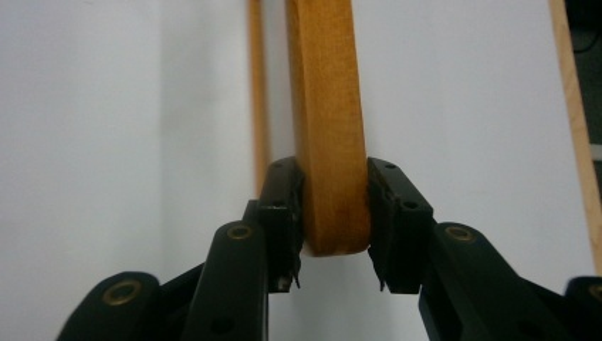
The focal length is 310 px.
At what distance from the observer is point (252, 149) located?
21.1 centimetres

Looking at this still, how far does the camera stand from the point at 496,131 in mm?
282

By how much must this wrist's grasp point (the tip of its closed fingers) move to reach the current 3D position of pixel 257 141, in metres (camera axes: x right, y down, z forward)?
(-0.038, -0.026, 0.101)

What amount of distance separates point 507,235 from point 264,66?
0.251 m

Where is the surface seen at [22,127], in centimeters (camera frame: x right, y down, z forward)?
(-15.7, -2.4, 17.3)

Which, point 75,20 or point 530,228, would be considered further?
point 530,228

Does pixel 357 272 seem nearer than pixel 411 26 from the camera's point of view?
Yes

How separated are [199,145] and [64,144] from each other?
0.075 metres

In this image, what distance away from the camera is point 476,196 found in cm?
26.5

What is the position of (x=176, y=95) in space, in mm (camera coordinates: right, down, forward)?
(-81, -48, 200)

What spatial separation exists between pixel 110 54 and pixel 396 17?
222 millimetres

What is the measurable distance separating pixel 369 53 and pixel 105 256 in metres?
0.234

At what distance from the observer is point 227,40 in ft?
0.708

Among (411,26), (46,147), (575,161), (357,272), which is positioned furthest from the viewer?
(575,161)

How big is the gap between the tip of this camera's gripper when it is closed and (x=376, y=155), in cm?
13.9

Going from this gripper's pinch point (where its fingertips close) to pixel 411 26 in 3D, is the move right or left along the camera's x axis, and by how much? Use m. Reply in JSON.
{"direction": "right", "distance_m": 0.087}

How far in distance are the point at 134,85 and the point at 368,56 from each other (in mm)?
174

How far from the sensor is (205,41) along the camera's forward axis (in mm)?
211

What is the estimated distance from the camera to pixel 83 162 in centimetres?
17.9

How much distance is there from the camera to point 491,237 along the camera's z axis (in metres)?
0.264

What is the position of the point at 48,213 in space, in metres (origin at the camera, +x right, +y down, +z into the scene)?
(-0.141, 0.024, 0.171)

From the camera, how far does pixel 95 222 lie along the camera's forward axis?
0.582 feet

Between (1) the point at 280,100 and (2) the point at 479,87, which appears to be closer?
(1) the point at 280,100

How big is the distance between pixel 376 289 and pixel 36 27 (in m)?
0.276

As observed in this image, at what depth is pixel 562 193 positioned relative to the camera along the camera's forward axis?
0.298 metres

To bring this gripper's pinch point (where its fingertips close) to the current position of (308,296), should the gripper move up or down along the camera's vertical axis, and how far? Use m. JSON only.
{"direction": "down", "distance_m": 0.079}

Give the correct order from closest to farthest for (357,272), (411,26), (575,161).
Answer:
(357,272) < (411,26) < (575,161)
